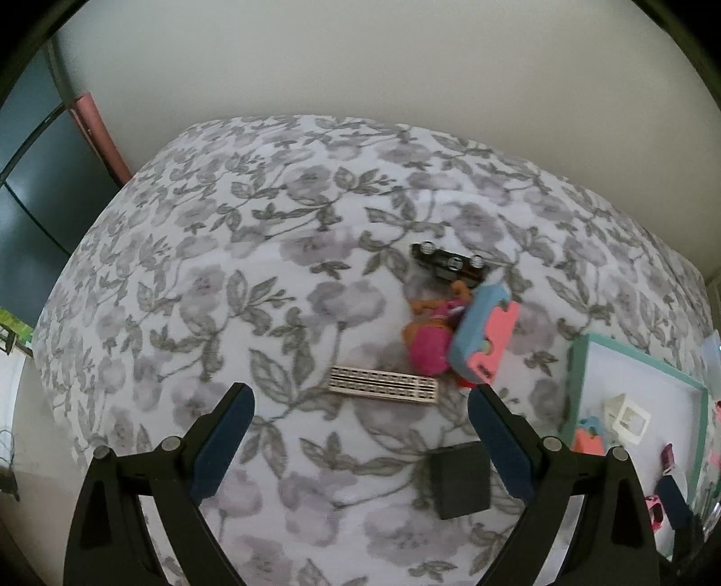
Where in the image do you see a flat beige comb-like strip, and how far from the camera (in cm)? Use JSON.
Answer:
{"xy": [383, 386], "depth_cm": 19.5}

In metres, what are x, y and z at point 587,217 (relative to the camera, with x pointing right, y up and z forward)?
(0.315, 0.128, 0.271)

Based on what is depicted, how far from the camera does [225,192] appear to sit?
0.34 metres

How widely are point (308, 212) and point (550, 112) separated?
40.1cm

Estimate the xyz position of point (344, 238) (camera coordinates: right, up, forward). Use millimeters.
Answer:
(-15, 71, 270)

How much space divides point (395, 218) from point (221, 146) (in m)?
0.39

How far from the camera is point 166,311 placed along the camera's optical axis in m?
0.26

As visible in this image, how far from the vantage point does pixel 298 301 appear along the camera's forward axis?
0.812ft

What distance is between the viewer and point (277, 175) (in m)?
0.34

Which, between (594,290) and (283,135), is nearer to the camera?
(594,290)

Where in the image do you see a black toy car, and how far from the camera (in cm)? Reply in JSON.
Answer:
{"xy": [451, 262], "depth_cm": 22.2}

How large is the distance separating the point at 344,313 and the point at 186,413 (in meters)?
0.17

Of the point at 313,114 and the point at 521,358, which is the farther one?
the point at 313,114

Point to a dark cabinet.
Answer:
(36,189)

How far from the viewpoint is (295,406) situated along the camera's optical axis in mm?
206

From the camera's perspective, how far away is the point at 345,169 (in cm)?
32.9

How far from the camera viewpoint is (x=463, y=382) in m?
0.19

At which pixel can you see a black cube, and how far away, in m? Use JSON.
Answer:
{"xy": [460, 480], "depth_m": 0.149}

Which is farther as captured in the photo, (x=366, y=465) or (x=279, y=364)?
(x=279, y=364)

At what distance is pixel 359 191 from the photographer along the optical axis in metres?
0.31

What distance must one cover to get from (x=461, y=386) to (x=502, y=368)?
0.153 ft
